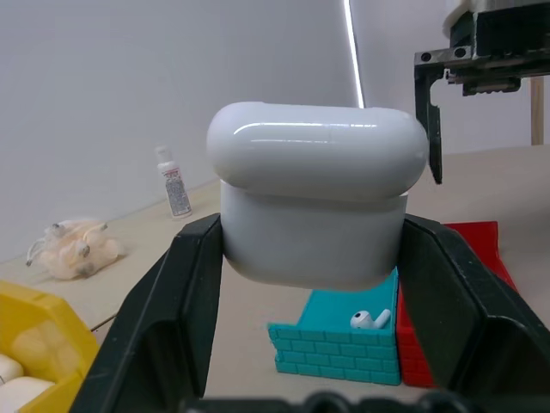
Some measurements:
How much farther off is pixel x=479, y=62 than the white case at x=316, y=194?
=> Pixel x=479, y=62 is farther by 9.8 centimeters.
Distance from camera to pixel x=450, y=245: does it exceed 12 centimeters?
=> No
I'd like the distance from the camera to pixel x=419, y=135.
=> Approximately 7.4 centimeters.
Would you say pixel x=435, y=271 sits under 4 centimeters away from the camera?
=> No
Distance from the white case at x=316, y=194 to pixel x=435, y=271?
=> Just about 3.1 centimeters.
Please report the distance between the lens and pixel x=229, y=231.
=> Roughly 9.1 centimeters.
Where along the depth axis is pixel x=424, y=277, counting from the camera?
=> Roughly 7.8 centimeters from the viewpoint.
